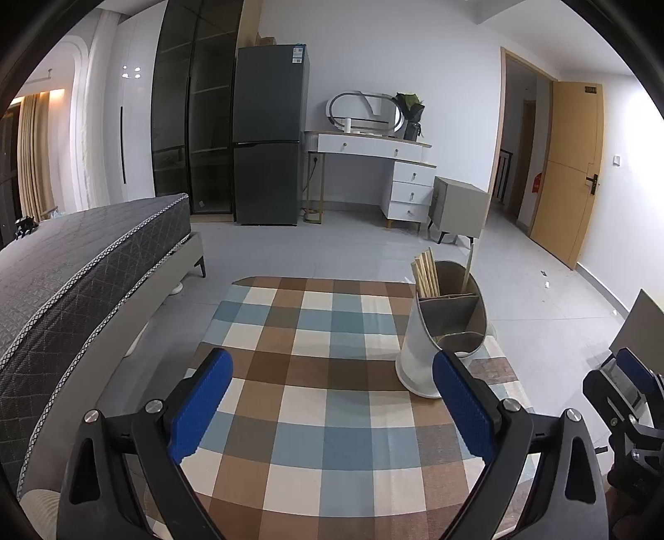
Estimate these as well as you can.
the grey cabinet at 459,207 observed depth (cm): 163
depth order the white dressing table at 372,147 vs the checked tablecloth at 332,373 - farther: white dressing table
the dark fridge at 269,141 or the white utensil holder at 439,329 in front: white utensil holder
estimated depth of pixel 519,392 (cm): 34
depth of pixel 223,149 (cm): 162
pixel 265,408 distance to camera (cm): 32
nearest to cam (pixel 545,229|pixel 221,185): pixel 221,185
